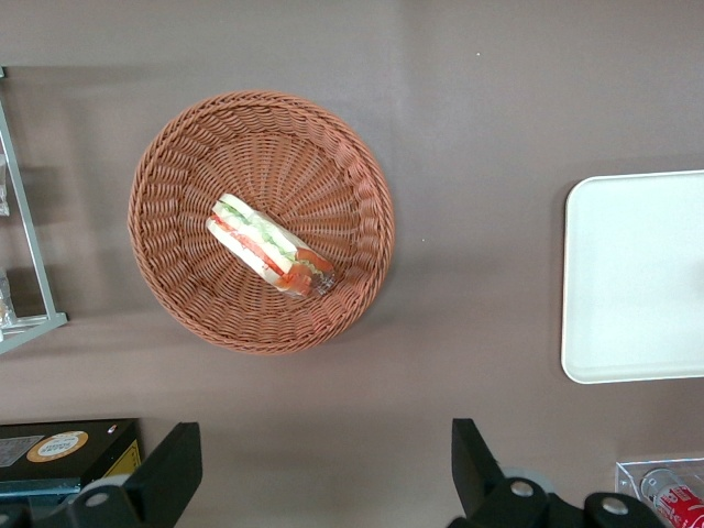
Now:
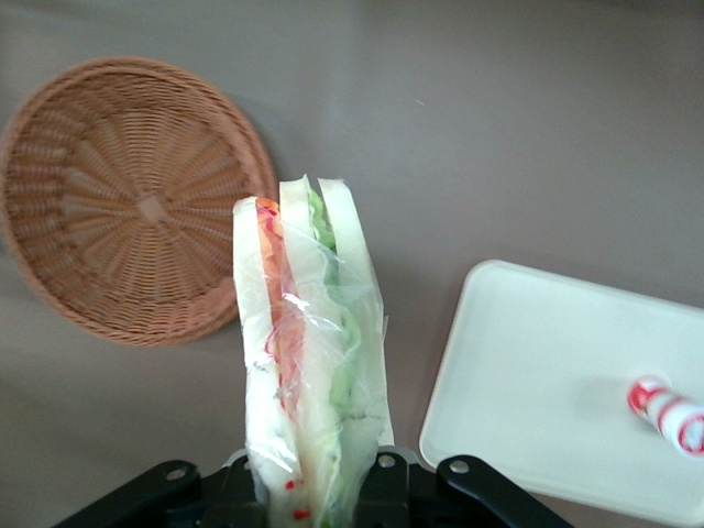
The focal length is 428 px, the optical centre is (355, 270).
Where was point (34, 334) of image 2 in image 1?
[189, 373]
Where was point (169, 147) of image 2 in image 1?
[265, 167]
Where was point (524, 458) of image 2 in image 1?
[662, 351]
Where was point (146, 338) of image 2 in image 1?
[299, 343]
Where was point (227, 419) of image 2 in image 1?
[380, 397]
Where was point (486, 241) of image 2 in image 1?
[574, 162]
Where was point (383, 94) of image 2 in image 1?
[443, 57]
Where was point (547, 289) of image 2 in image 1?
[643, 189]
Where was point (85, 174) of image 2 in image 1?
[196, 215]
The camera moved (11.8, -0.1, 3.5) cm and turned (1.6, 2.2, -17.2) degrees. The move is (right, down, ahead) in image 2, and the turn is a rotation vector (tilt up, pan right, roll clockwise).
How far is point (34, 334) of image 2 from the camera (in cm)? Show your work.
In image 1: (189, 373)
Lens distortion: small
With the camera's turn undone = (189, 373) rotated by (-1.6, -2.2, 17.2) degrees = (144, 330)
Parallax in x = 144 − 34 = 110 px
Pixels from centre = 144 − 355 = -211 px
Depth = (focal length × move right − pixels from centre × move ahead) / parallax = (428 × 11.8 − (-211) × 3.5) / 110 = (5050.4 − (-738.5)) / 110 = 5788.9 / 110 = 52.6 cm
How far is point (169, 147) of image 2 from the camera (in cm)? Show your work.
In image 1: (265, 167)
Lens distortion: small
With the camera's turn undone = (265, 167) rotated by (-1.6, -2.2, 17.2) degrees = (282, 154)
Parallax in x = 282 − 169 = 113 px
Pixels from centre = 282 − 355 = -73 px
Depth = (focal length × move right − pixels from centre × move ahead) / parallax = (428 × 11.8 − (-73) × 3.5) / 113 = (5050.4 − (-255.5)) / 113 = 5305.9 / 113 = 47.0 cm
